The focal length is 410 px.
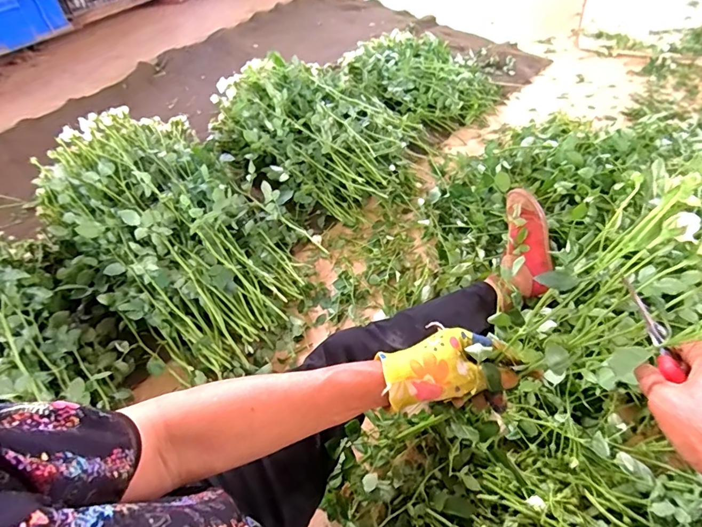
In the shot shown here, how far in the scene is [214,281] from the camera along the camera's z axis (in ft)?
2.612

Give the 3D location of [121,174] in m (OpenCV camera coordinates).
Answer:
(-0.470, -0.183, 0.830)

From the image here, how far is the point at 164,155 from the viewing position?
0.872 metres

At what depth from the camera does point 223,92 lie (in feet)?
3.767

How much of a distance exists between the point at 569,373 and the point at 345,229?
0.552 meters

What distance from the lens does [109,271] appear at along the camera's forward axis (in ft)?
2.654

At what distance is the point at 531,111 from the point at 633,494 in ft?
3.391

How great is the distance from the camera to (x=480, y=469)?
0.634 m

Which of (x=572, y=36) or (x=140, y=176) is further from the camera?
(x=572, y=36)

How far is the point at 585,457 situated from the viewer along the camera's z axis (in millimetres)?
626

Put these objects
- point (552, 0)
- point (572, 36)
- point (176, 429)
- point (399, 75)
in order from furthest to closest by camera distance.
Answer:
point (552, 0) > point (572, 36) > point (399, 75) > point (176, 429)

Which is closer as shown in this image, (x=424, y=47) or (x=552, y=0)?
(x=424, y=47)

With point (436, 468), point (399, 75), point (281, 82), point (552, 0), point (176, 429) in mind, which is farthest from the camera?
point (552, 0)

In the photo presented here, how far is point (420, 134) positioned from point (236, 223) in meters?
0.563

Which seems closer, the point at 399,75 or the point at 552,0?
the point at 399,75

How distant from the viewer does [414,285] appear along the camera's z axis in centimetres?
87.3

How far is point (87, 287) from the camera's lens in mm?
802

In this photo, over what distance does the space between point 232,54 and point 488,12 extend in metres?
1.012

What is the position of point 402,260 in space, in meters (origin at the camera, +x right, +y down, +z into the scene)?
(0.115, -0.007, 0.908)

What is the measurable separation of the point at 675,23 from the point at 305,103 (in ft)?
4.676

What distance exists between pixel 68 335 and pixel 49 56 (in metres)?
1.443

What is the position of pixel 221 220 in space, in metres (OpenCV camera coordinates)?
(-0.272, -0.091, 0.852)

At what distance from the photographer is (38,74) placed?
1590 millimetres
